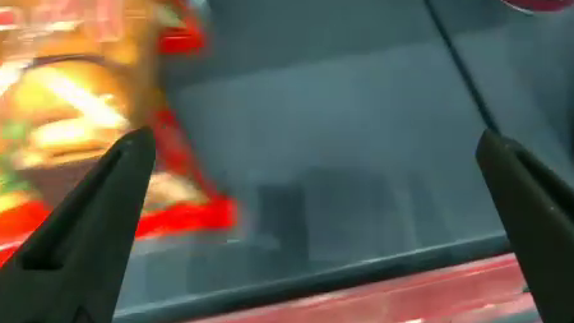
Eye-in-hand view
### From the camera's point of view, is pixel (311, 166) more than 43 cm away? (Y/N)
N

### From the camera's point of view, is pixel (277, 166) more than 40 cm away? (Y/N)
N

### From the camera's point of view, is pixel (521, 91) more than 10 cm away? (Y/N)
Y

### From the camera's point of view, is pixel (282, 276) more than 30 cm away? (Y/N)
N

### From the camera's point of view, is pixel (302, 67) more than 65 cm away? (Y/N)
N

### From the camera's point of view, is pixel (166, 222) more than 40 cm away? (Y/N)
N

